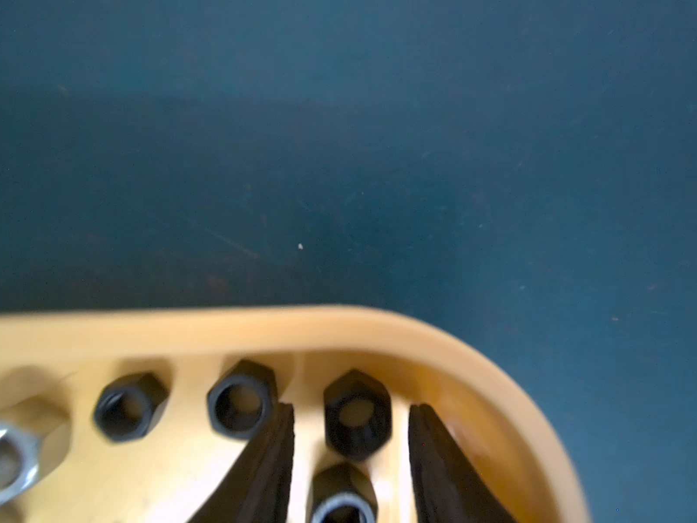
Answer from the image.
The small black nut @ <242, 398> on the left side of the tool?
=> Yes
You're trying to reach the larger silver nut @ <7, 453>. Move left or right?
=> left
